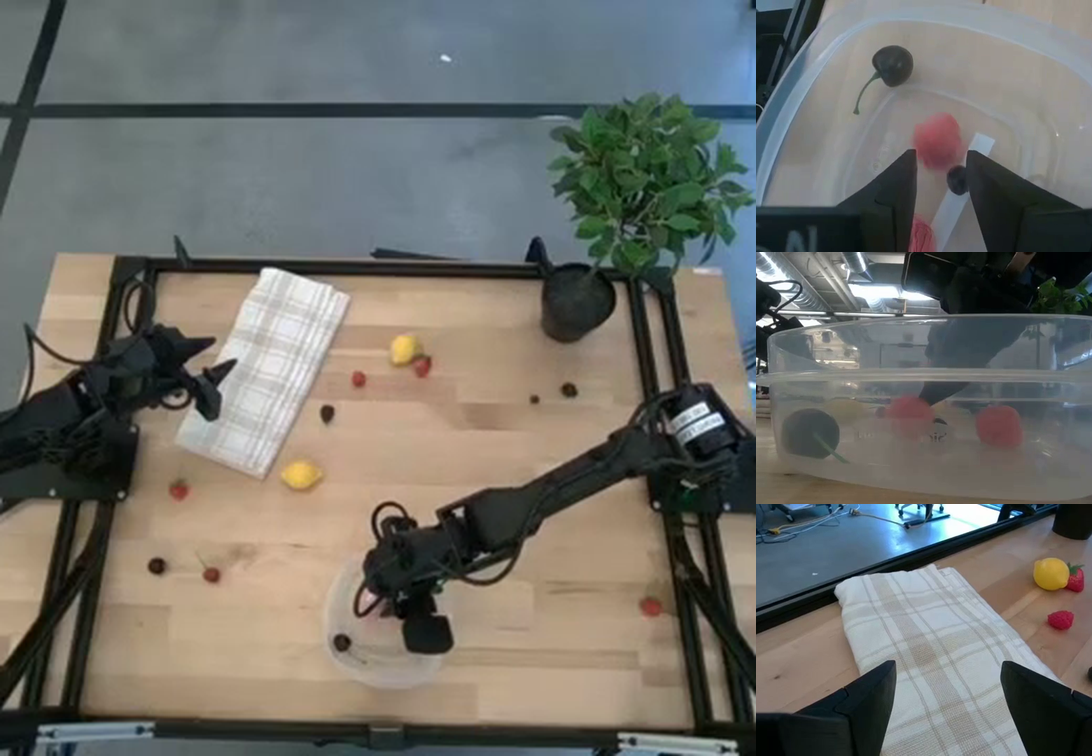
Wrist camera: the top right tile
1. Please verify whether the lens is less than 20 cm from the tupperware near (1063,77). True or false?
true
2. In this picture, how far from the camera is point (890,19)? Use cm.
17.7
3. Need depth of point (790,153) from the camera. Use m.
0.177
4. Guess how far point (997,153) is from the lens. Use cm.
13.4
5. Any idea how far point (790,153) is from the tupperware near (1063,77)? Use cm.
19.9
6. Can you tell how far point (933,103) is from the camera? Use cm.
15.2
